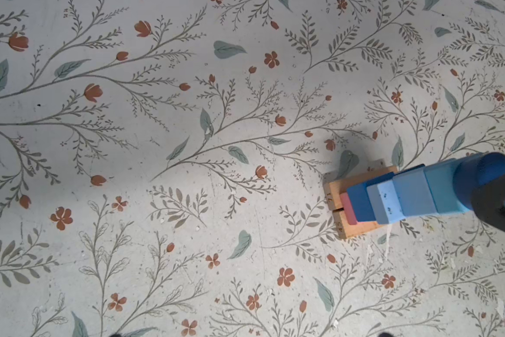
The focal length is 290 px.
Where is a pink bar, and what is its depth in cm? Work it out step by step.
Location: (346, 200)
Edge pixels: (342, 193), (353, 224)
Apparent size = sqrt((353 - 342)^2 + (224 - 193)^2) = 33 px
True size ≈ 2.8 cm
Distance = focal length * true size / apparent size = 290 * 2.8 / 33 = 24.6 cm
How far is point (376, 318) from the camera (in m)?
0.280
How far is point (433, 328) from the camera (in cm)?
29.0
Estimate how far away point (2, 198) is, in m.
0.238
